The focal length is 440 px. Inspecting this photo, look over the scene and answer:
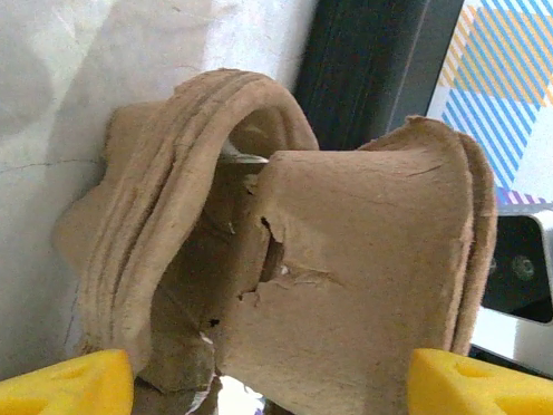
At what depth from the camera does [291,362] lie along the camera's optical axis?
0.353 feet

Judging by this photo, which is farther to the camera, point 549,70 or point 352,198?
point 549,70

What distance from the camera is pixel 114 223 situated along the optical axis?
11.8 cm

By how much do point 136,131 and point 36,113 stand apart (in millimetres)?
31

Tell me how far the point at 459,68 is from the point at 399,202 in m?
0.428

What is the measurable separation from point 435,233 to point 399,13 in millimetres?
201

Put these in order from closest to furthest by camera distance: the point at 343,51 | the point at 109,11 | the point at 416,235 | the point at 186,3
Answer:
the point at 416,235 < the point at 109,11 < the point at 186,3 < the point at 343,51

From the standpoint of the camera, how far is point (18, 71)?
12.5 cm

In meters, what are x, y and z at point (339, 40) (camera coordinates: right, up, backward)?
(0.039, 0.104, -0.273)

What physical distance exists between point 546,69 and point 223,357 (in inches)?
18.56

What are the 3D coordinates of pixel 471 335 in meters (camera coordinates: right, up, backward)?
(0.044, -0.029, -0.100)

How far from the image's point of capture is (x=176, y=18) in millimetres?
176

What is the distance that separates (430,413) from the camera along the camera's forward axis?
0.269 feet

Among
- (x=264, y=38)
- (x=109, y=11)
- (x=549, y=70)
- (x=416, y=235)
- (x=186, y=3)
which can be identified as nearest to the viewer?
(x=416, y=235)

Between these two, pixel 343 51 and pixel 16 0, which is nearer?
pixel 16 0

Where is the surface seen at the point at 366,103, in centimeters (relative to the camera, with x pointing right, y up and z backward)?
(5.5, 6.4, -26.9)

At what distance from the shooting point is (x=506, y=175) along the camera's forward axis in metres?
0.457

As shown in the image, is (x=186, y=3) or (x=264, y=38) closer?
(x=186, y=3)

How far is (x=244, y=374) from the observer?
0.369 ft

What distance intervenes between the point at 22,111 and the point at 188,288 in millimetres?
76

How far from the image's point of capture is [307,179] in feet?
0.379

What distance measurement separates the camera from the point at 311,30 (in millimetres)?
286

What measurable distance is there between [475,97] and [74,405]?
0.491 m
